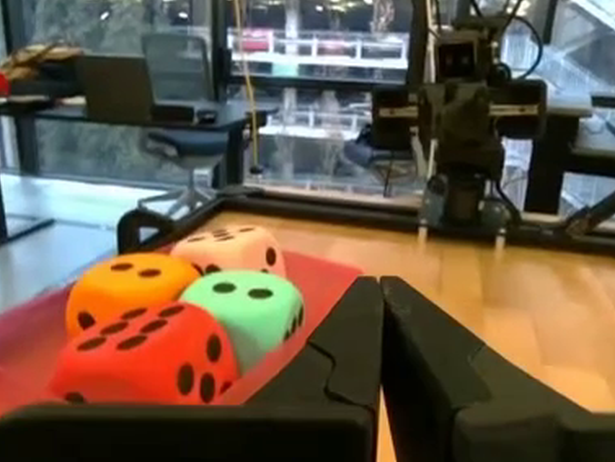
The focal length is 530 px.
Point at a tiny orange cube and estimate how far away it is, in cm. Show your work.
Pixel: (139, 281)
Edge pixels: (67, 306), (190, 263)
Size in the image = √((190 - 67)² + (306 - 263)²) = 130 px
Real size ≈ 8.4 cm
Depth = focal length · real size / size in the image = 530 · 8.4 / 130 = 34.2 cm
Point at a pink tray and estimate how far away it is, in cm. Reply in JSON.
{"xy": [8, 348], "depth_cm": 33.4}
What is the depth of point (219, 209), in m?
0.764
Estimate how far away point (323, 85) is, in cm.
266.1
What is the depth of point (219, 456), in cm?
3.7
